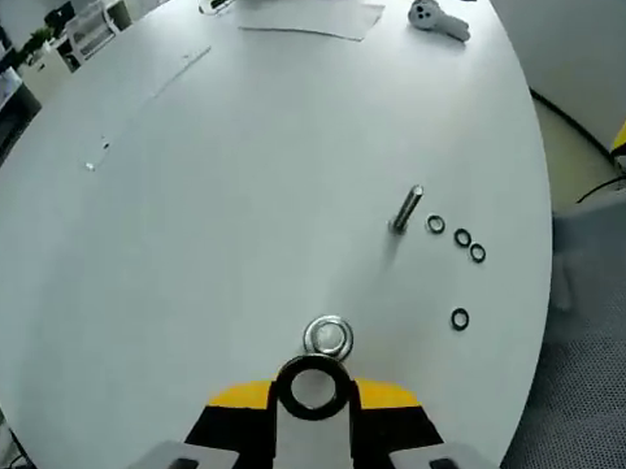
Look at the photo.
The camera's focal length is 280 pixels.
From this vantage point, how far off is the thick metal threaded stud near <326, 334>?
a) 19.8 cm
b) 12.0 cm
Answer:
a
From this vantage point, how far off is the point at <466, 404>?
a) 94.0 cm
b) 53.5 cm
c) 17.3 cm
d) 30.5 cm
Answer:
c
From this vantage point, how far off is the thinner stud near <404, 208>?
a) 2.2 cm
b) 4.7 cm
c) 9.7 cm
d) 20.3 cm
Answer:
d
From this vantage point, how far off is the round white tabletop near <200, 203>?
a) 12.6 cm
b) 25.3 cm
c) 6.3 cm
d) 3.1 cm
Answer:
b
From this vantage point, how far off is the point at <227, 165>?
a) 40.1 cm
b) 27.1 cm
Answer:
b
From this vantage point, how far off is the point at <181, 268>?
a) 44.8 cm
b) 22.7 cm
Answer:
b
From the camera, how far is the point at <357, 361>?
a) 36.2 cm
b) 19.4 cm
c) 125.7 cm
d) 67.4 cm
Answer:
b
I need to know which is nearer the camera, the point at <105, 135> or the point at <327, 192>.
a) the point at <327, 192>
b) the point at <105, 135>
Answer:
a
